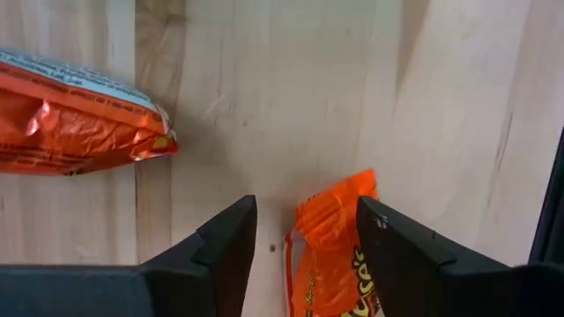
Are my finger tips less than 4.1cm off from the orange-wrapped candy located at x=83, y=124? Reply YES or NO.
NO
